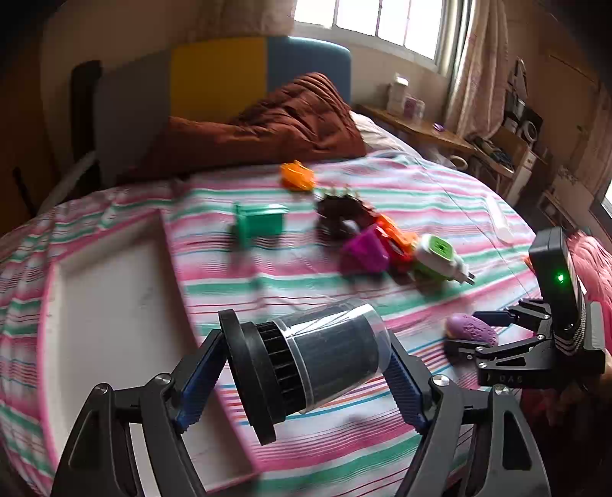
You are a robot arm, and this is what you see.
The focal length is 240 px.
The distance of the striped bedspread @ [402, 191] from the rumpled brown quilt @ [275, 122] is about twenty-nine centimetres.
Between the striped bedspread @ [402, 191] and the surface at [137, 194], the object deeper in the scene is the striped bedspread @ [402, 191].
The segment joining the black ribbed lid @ [260, 372] and the surface at [413, 407] has a length of six centimetres.
Measured from the camera, the closer of the surface at [413, 407] and the rumpled brown quilt @ [275, 122] is the surface at [413, 407].
Taking depth into account, the surface at [397, 389] and the surface at [489, 254] are thirty-nine centimetres apart.
Measured in 3D, the distance from the surface at [137, 194] to the surface at [349, 257] is thirty-eight centimetres.
